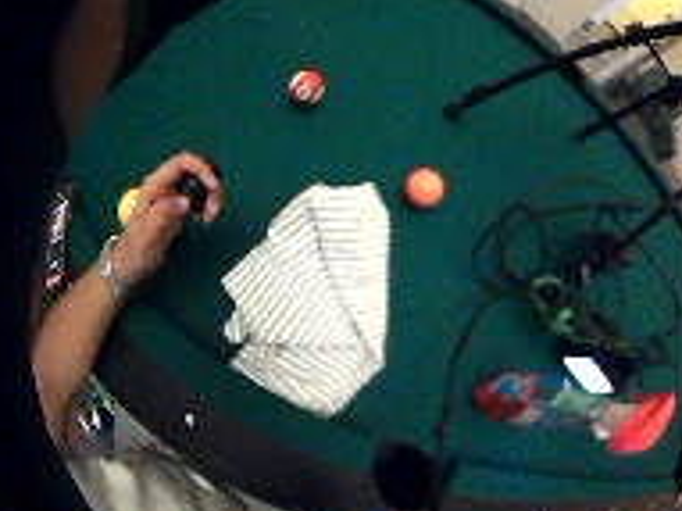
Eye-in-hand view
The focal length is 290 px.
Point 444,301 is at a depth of 40.2 centimeters.
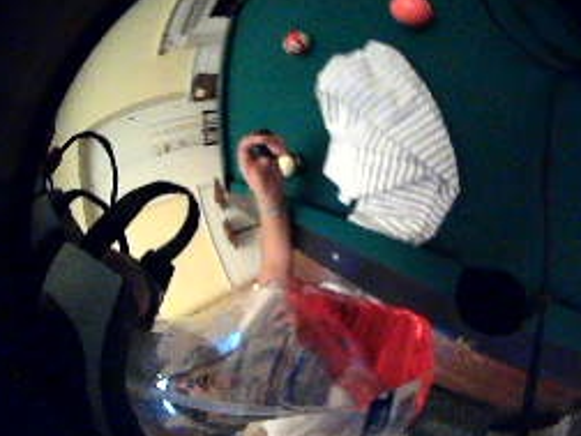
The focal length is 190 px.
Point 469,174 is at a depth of 15.6 centimeters.
